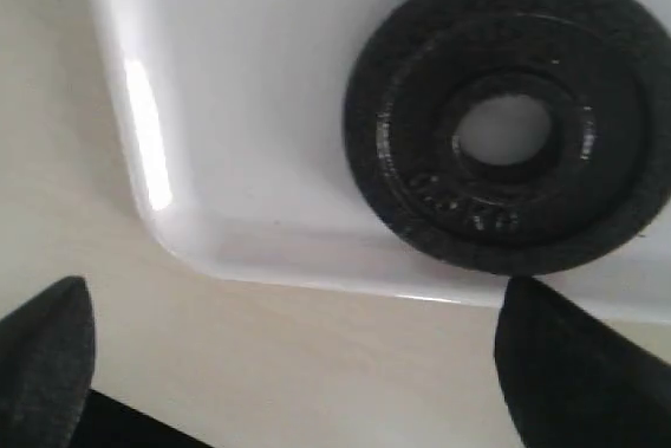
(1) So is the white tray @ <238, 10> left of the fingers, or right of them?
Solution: left
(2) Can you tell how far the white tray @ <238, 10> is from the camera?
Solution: 17.9 centimeters
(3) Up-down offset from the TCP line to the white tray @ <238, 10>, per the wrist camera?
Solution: up by 5.3 centimeters
